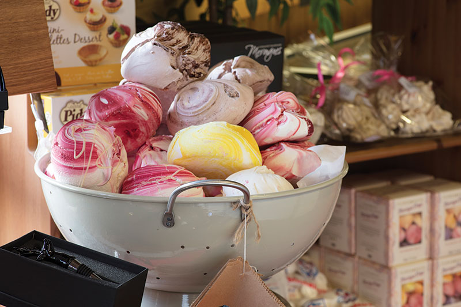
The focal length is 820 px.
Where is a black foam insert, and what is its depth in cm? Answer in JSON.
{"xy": [83, 259], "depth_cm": 92.5}
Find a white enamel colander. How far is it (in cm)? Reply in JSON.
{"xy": [191, 227], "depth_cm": 93.2}
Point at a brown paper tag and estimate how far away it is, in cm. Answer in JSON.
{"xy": [237, 288], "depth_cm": 95.8}
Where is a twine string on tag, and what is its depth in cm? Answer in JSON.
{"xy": [245, 221], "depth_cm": 92.9}
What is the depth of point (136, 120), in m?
1.077
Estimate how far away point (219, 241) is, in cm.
94.9
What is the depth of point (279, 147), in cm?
109.7
